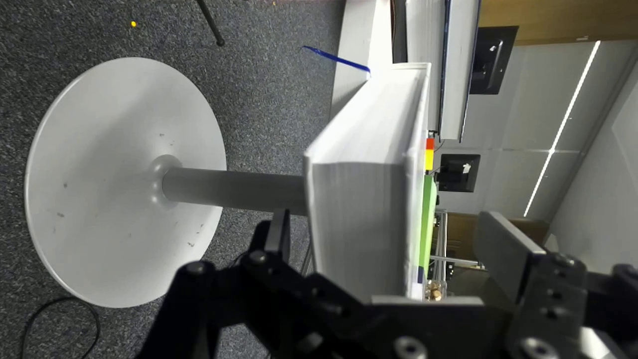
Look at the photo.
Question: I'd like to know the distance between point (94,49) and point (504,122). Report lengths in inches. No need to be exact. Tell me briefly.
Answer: Estimated: 193 inches.

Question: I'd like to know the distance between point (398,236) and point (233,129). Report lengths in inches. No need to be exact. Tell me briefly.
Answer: Estimated: 52 inches.

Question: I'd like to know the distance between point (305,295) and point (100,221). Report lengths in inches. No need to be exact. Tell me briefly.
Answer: Estimated: 36 inches.

